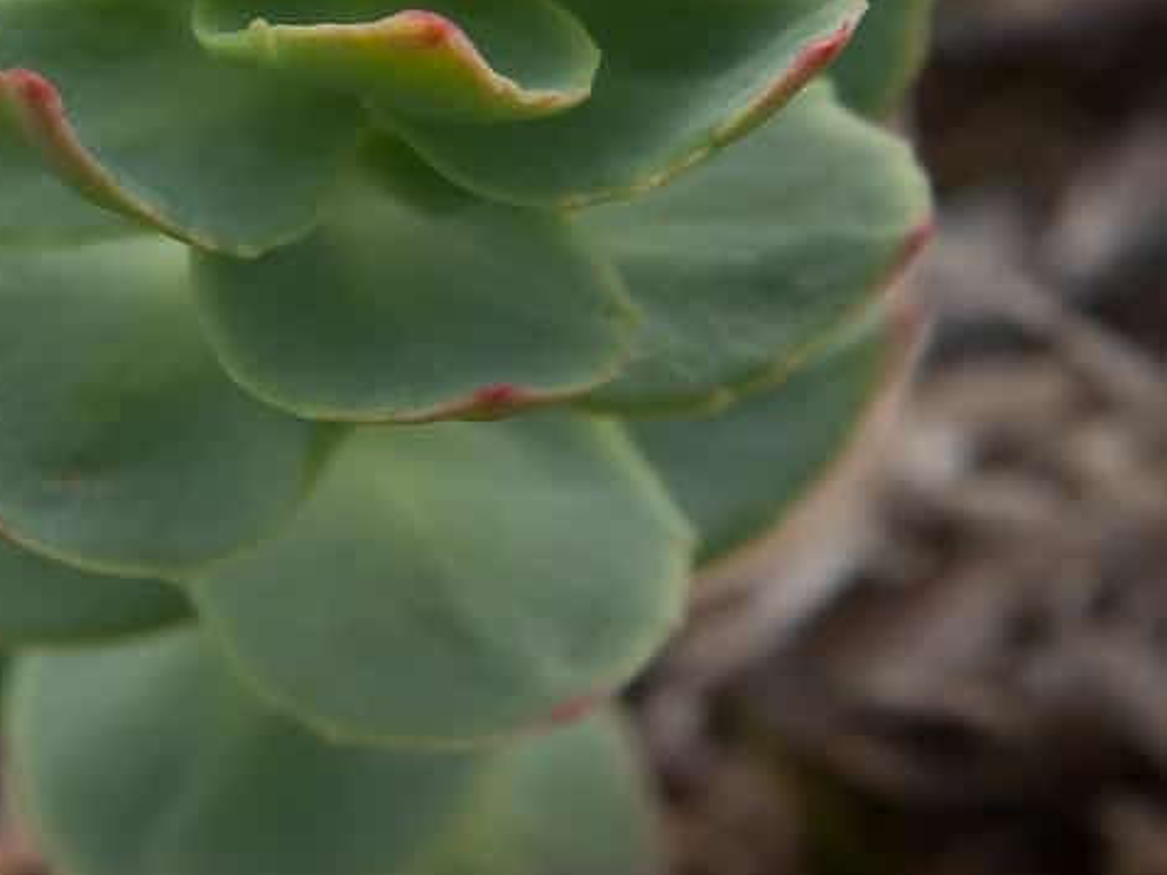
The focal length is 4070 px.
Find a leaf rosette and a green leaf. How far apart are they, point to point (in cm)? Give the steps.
Leaf rosette: pixel (329, 87), depth: about 18.0 cm
Green leaf: pixel (454, 582), depth: about 18.9 cm
Gap in the image plane: about 2.4 cm
Depth gap = 18.9 - 18.0 = 0.9 cm
Straight-line distance = sqrt(gap in the image plane^2 + depth gap^2) = sqrt(2.4^2 + 0.9^2) = 2.6 cm
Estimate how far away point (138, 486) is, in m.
0.180
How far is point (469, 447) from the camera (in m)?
0.194
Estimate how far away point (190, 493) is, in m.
0.180
